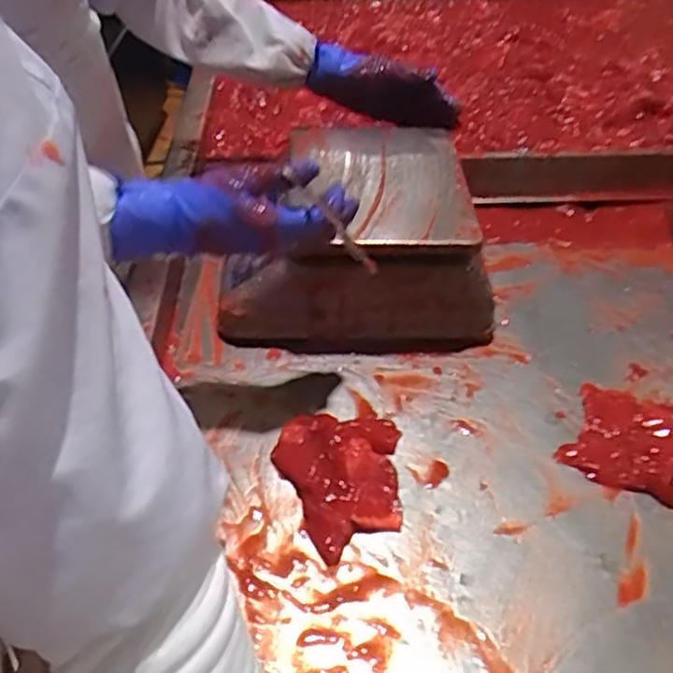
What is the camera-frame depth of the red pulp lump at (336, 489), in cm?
59.5
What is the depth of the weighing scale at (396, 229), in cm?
75.6
